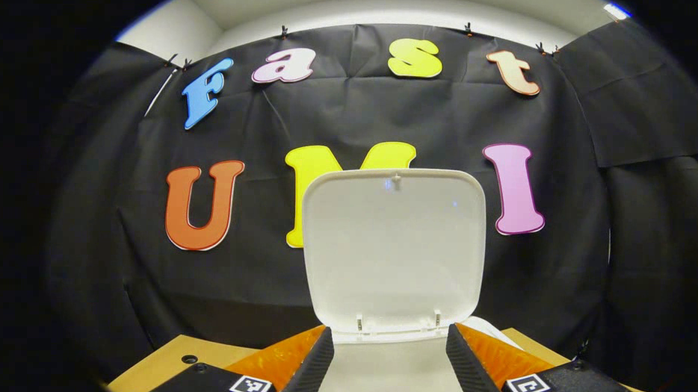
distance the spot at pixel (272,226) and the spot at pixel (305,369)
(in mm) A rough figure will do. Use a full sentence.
Going straight from the spot at pixel (272,226) to the spot at pixel (305,369) covers 533mm.
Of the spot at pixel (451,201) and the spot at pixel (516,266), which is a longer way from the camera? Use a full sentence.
Depth comparison of the spot at pixel (451,201) and the spot at pixel (516,266): the farther is the spot at pixel (516,266).
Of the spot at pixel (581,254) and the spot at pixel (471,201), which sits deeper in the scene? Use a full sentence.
Between the spot at pixel (581,254) and the spot at pixel (471,201), the more distant from the lens is the spot at pixel (581,254).
